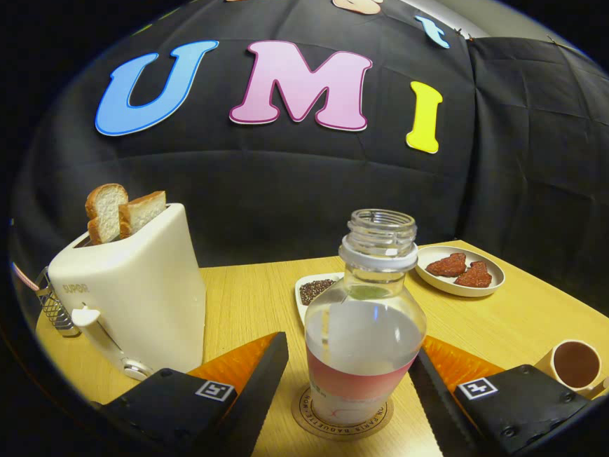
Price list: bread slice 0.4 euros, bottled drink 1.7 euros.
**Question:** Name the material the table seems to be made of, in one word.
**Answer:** Wood

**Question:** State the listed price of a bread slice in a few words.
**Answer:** 0.4 euros

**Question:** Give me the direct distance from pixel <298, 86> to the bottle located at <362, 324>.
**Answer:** Roughly 22.4 in

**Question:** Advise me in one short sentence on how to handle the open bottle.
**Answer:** Grip it gently and keep it upright so that nothing spills out of the open top.

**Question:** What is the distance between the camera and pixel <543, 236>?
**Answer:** Roughly 20.5 in

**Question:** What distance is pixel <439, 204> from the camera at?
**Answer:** Roughly 29.2 in

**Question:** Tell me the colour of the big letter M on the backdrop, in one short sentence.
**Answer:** The letter M is pink.

